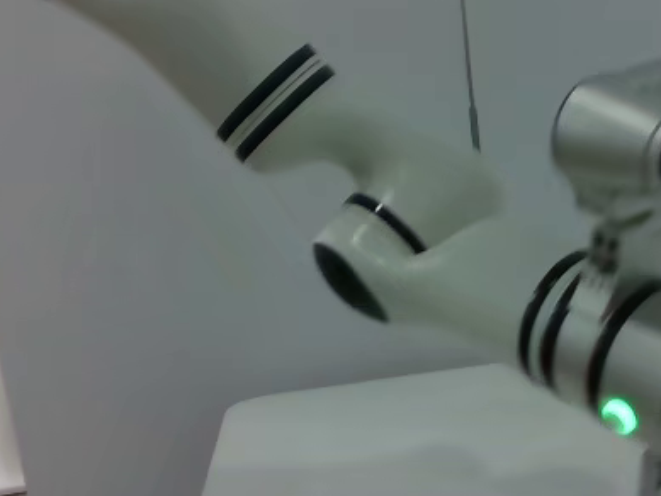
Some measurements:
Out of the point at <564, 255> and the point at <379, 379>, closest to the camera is the point at <564, 255>.
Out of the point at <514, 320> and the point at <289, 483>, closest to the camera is the point at <514, 320>.
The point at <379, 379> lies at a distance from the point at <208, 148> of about 222 mm.
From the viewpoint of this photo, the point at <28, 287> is 805 mm away.
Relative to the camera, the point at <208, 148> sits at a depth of 783 mm.
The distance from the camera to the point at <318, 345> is 818 mm.
